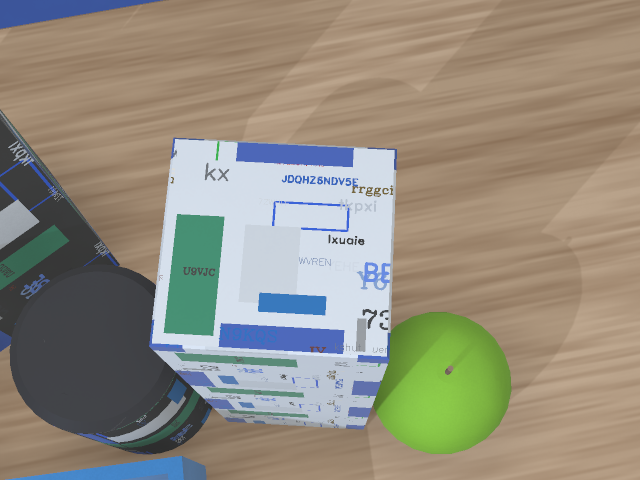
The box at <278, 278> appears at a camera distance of 26 centimetres.
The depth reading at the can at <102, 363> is 34 centimetres.
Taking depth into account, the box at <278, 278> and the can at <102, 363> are 11 centimetres apart.
